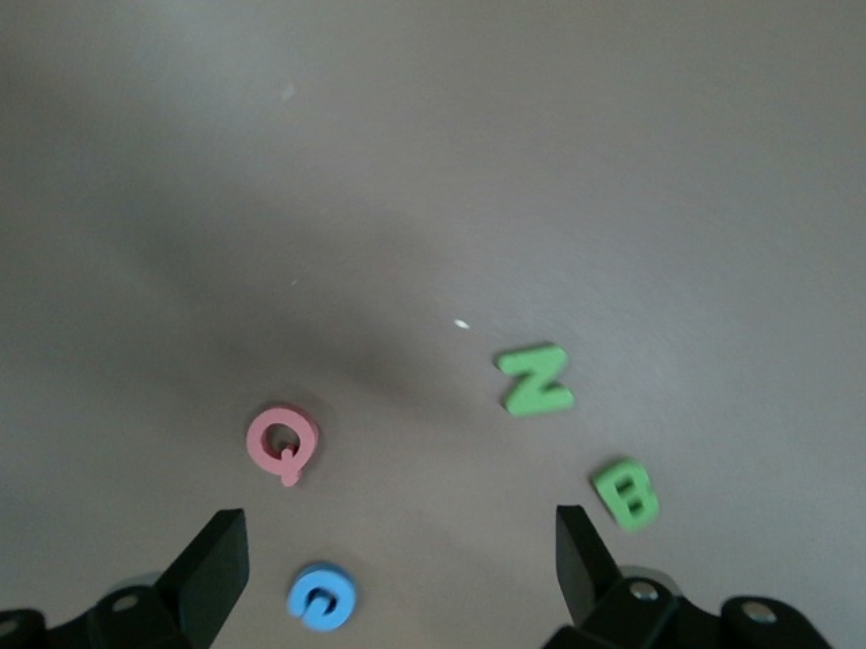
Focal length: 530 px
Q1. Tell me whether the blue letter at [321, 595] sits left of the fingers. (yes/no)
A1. Yes.

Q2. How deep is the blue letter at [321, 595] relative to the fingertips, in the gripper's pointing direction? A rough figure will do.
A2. 87 millimetres.

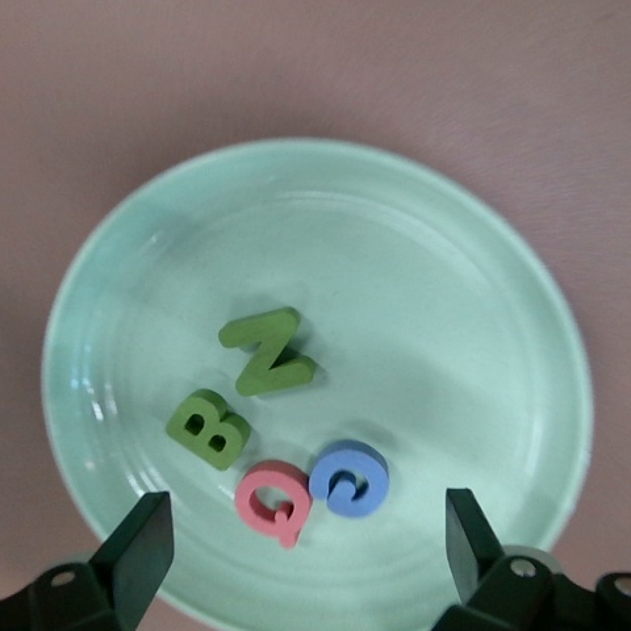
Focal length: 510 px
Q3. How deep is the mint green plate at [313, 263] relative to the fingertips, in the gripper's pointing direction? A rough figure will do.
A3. 32 millimetres.

